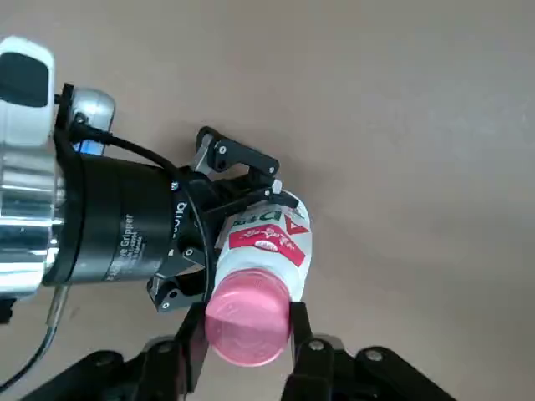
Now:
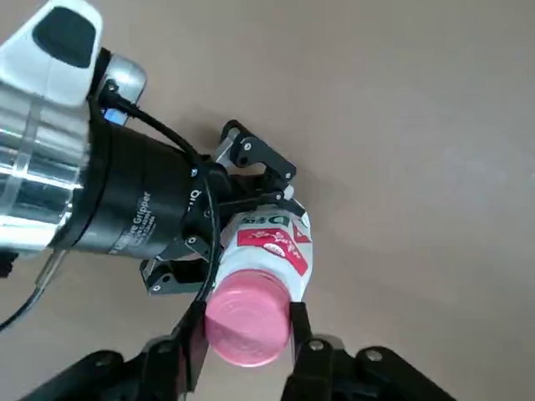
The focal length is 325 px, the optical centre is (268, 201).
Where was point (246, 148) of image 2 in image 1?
[221, 151]
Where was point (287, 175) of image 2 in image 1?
[271, 170]
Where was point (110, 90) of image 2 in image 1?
[79, 123]
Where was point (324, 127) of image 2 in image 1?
[303, 115]
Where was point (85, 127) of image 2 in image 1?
[53, 163]
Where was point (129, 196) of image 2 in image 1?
[112, 221]
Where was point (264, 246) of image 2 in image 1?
[255, 244]
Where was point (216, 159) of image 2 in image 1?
[195, 168]
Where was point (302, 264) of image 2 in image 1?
[297, 255]
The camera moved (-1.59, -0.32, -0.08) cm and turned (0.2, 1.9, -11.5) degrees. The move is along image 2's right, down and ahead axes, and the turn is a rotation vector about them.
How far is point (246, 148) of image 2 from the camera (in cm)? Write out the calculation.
Match in image 1: (221, 151)
Lens distortion: small
Without the rotation = (221, 151) rotated by (-0.2, -1.9, 11.5) degrees = (221, 142)
Parallax in x = 221 - 246 = -25 px
Pixels from centre = 221 - 268 = -47 px
Depth = (focal length * move right - pixels from centre * move ahead) / parallax = (325 * (-1.59) - (-47) * (-0.08)) / (-25) = (-516.75 - 3.76) / (-25) = -520.51 / (-25) = 20.8 cm
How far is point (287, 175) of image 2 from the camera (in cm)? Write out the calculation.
Match in image 1: (271, 170)
Lens distortion: small
Without the rotation = (271, 170) rotated by (-0.2, -1.9, 11.5) degrees = (266, 171)
Parallax in x = 266 - 287 = -21 px
Pixels from centre = 266 - 268 = -2 px
Depth = (focal length * move right - pixels from centre * move ahead) / parallax = (325 * (-1.59) - (-2) * (-0.08)) / (-21) = (-516.75 - 0.16) / (-21) = -516.91 / (-21) = 24.6 cm
